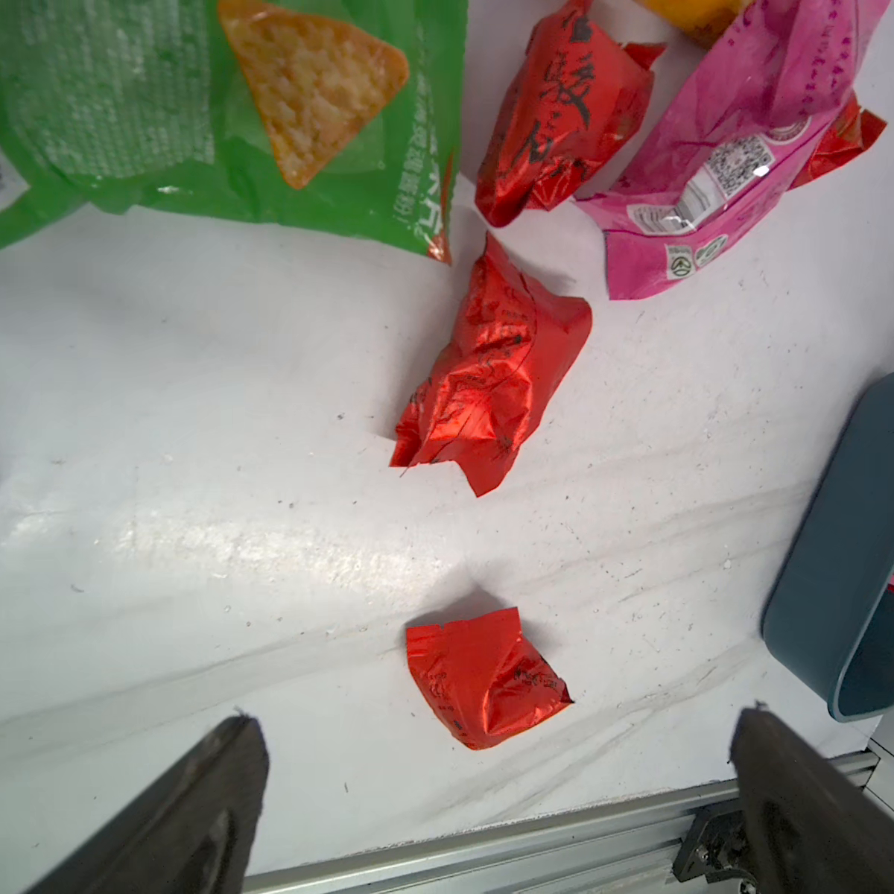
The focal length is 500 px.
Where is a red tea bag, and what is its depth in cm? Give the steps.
Location: (491, 687)
Edges: (455, 622), (518, 732)
Apparent size = √((518 - 455)² + (732 - 622)²) = 127 px
Real size ≈ 5.6 cm
Distance from the camera = focal length · real size / apparent size = 500 · 5.6 / 127 = 22.0 cm
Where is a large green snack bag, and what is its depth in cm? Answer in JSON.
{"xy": [113, 103], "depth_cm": 10.8}
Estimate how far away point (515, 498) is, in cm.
24.0
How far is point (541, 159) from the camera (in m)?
0.15
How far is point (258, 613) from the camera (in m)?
0.20
